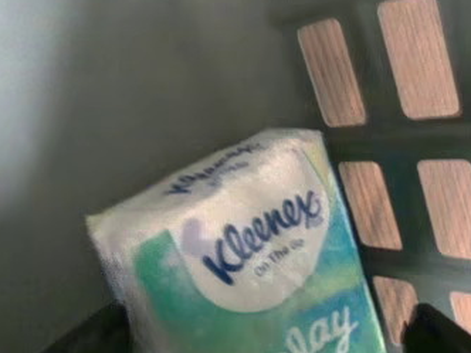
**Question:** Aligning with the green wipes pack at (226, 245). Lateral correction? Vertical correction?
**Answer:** 0.6 centimeters to the left, then 2.0 centimeters up

